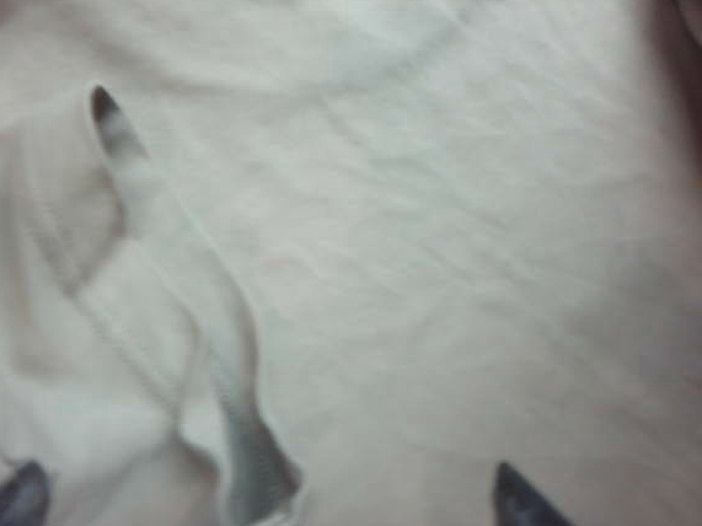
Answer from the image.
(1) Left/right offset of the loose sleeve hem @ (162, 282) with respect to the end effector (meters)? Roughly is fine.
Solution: left: 0.04
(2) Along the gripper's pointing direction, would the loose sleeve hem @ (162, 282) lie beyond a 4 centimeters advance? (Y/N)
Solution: Y.
